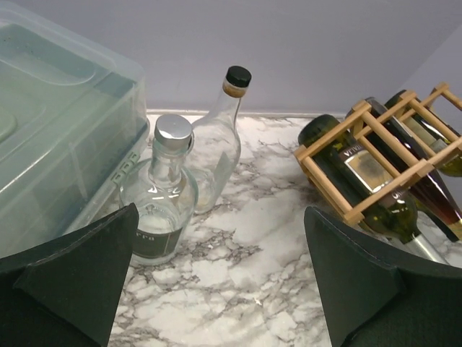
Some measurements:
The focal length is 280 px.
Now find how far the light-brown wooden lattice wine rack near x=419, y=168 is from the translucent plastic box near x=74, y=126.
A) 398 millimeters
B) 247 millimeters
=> A
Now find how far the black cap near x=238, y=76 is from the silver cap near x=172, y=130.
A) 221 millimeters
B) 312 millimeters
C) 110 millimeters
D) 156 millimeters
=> C
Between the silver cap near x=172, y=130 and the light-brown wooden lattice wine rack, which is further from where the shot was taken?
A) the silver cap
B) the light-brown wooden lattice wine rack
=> B
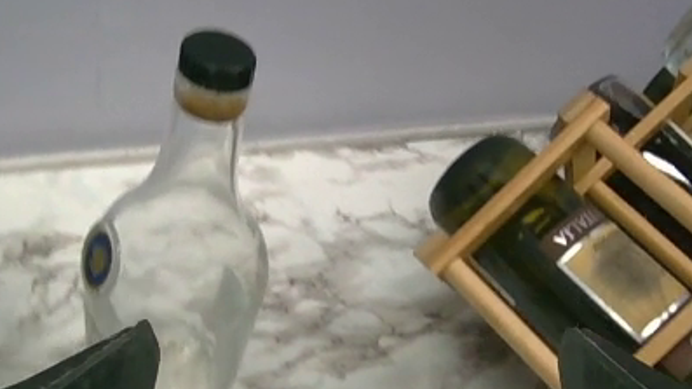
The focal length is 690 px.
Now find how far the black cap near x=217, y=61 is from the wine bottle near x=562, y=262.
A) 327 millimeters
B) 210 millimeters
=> B
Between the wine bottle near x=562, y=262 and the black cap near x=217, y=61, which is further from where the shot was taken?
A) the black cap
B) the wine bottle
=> B
